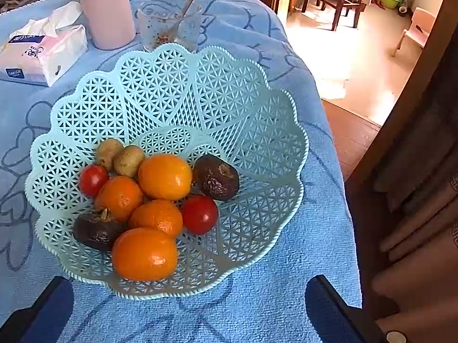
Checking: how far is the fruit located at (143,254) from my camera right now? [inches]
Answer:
approximately 6.6 in
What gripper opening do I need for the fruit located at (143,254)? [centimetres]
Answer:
approximately 4.1 cm
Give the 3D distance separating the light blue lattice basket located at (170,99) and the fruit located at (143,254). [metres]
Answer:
approximately 0.162 m
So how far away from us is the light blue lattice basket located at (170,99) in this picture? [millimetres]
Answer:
approximately 266 mm
